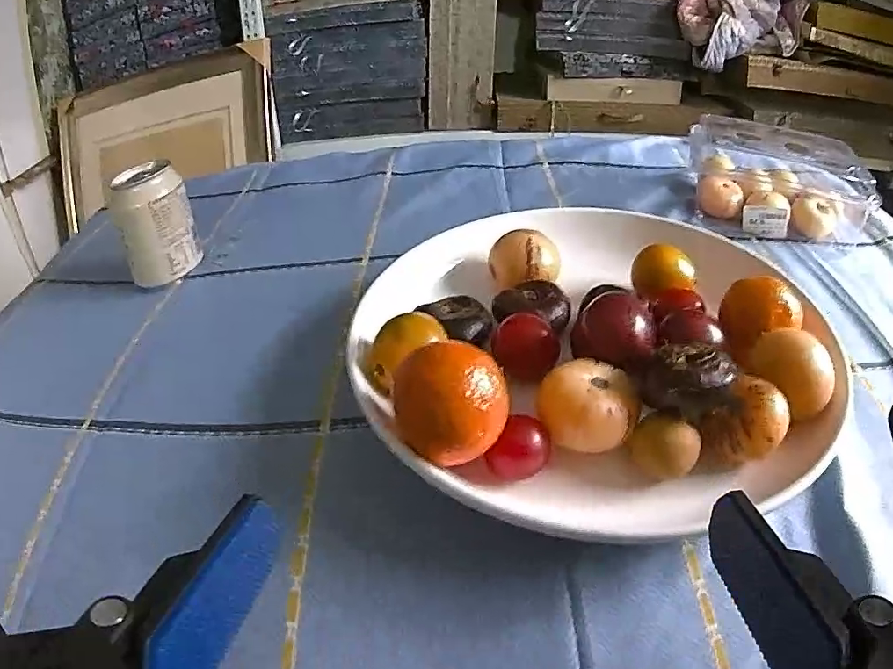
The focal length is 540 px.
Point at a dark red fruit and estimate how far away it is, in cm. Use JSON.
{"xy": [519, 455], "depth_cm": 21.0}
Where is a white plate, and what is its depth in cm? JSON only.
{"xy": [591, 499], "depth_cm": 21.1}
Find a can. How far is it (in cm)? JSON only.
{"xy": [148, 201], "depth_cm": 32.7}
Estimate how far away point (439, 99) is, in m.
1.257
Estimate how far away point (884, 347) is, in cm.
29.9
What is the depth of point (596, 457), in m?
0.229
